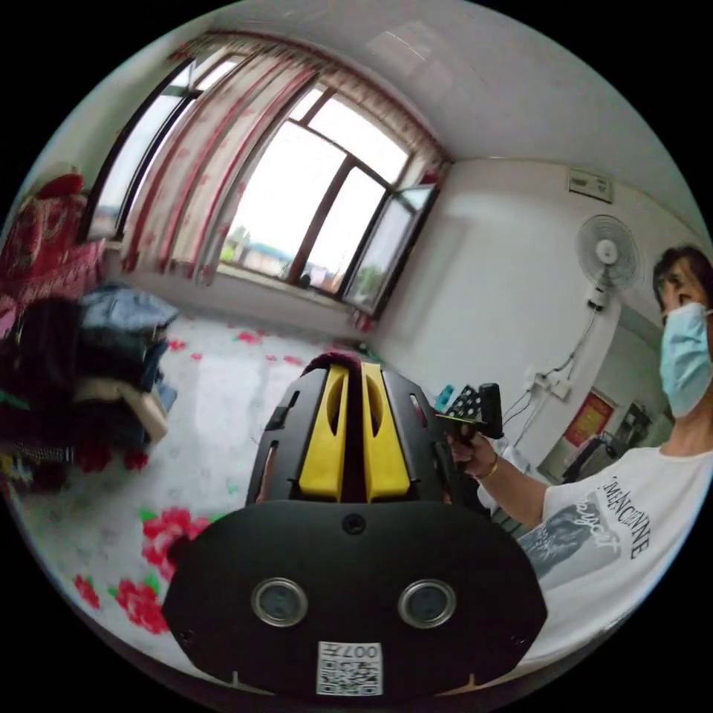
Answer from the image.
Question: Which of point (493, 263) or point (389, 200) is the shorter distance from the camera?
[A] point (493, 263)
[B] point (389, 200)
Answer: A

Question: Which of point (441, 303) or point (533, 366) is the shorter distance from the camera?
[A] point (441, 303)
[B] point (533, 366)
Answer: B

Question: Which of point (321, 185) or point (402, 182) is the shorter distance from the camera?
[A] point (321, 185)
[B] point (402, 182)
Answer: A

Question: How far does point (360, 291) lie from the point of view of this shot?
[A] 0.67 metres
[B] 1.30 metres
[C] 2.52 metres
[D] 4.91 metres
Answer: C

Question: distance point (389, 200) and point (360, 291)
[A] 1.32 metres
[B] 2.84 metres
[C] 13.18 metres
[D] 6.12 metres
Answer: A

